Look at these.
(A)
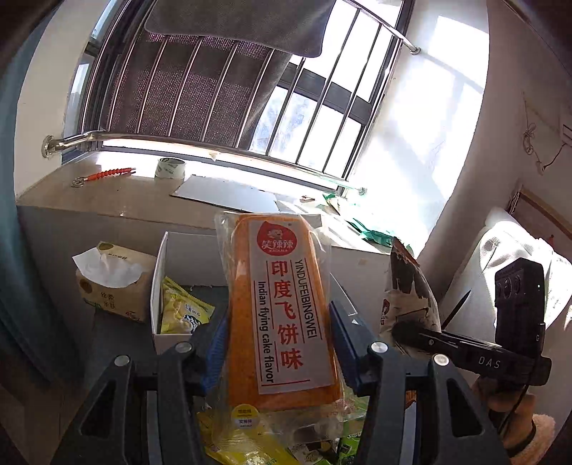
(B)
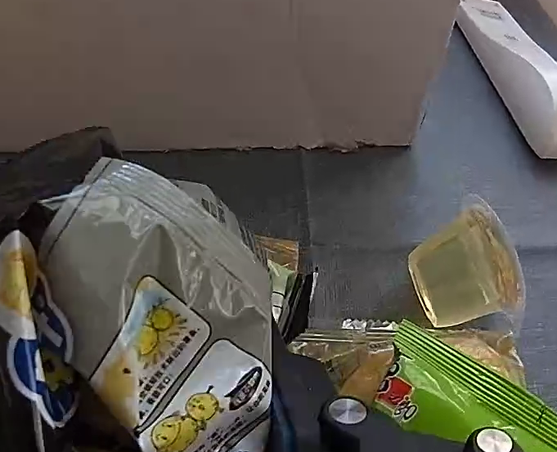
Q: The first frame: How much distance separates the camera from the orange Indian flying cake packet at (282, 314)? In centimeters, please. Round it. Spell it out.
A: Eleven centimetres.
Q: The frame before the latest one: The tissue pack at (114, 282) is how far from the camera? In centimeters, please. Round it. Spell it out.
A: Twenty-four centimetres.
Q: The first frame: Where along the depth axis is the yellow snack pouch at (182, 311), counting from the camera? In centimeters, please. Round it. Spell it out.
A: Twenty-nine centimetres.
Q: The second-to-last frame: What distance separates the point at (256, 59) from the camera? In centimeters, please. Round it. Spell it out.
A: Fifty-six centimetres.
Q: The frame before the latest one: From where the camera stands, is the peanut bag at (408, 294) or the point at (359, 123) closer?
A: The peanut bag at (408, 294).
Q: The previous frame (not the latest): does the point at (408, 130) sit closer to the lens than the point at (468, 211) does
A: No.
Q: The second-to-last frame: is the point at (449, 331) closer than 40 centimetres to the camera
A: No.
